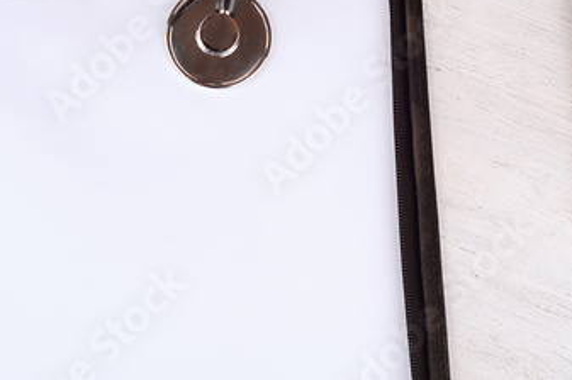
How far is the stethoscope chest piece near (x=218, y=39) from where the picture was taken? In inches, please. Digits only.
20.8
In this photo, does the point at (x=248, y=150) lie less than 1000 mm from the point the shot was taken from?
yes
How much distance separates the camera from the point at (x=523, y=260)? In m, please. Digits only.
0.559
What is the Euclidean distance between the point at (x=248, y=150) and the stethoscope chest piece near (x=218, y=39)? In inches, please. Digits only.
2.1
